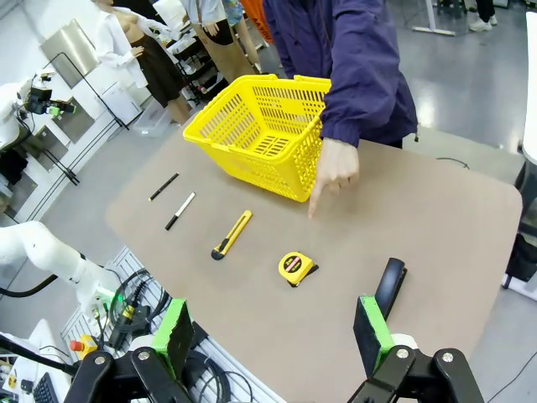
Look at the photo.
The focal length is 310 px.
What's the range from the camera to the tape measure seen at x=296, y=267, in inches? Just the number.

23.5

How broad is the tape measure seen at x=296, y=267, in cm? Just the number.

6.3

